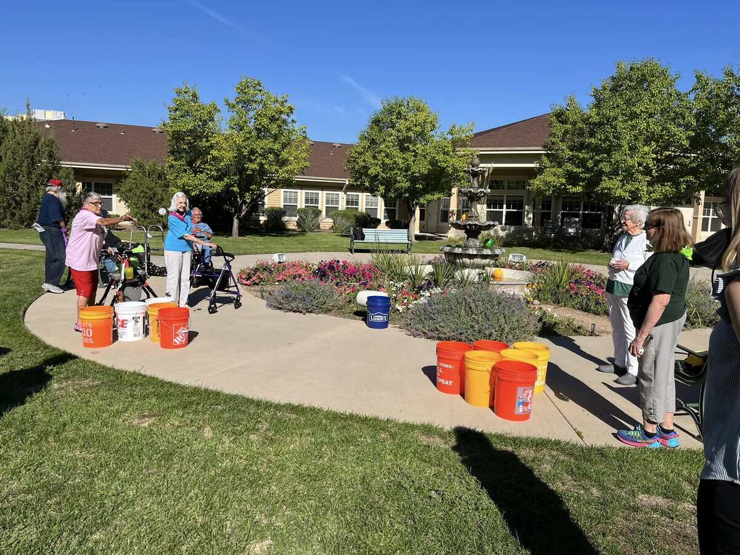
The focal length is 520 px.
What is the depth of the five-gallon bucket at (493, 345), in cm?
509.2
